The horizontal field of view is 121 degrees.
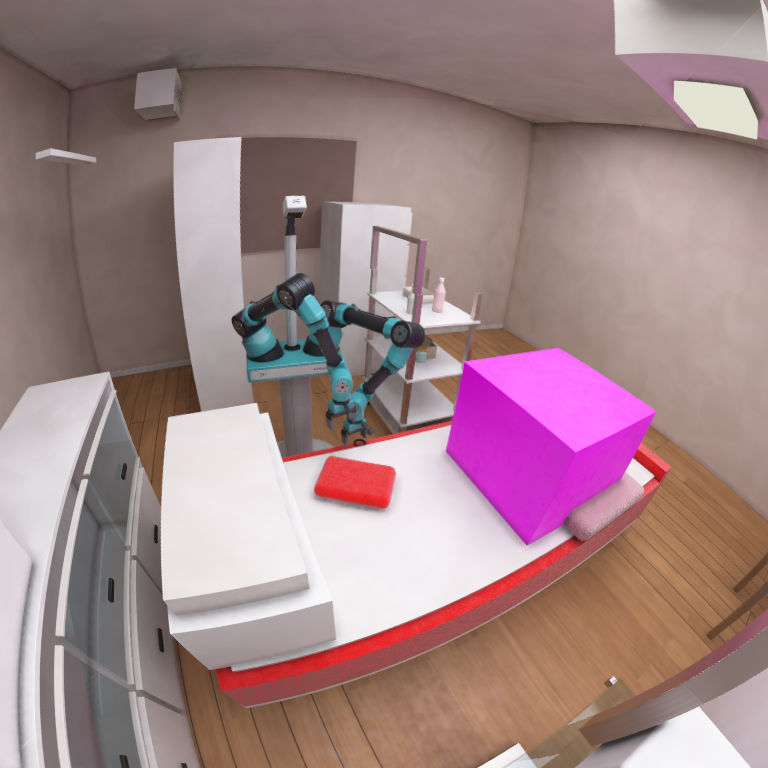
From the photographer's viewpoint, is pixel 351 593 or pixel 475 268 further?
pixel 475 268

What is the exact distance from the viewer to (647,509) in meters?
1.979

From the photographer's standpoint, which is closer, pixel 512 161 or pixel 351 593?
pixel 351 593

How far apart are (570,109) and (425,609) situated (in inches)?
160.75

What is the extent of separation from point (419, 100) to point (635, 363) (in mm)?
3374

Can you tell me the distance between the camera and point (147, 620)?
3.050 feet

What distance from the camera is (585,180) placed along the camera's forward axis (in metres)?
3.043

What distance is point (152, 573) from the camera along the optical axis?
1.171 m

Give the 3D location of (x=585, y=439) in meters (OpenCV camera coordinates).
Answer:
(0.633, 0.174, 1.016)

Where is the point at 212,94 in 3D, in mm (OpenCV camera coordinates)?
(-1437, -2426, 2130)

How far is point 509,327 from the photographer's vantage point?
4.653 meters

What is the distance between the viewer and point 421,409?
2512 mm

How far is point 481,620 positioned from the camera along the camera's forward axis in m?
1.137

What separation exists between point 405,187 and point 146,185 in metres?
2.453

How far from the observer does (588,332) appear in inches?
137.54

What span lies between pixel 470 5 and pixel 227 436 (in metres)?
2.361

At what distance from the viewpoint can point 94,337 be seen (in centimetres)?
267.8

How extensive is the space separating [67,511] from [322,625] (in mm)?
1419

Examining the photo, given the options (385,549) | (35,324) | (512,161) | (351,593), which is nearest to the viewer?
(351,593)

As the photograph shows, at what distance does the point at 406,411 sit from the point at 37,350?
259.0 cm

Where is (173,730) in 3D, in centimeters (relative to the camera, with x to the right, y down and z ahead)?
(-69.8, 115.0, 66.2)

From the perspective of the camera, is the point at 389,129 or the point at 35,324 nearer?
the point at 35,324

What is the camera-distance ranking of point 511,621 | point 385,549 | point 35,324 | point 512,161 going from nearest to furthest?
point 385,549 → point 511,621 → point 35,324 → point 512,161
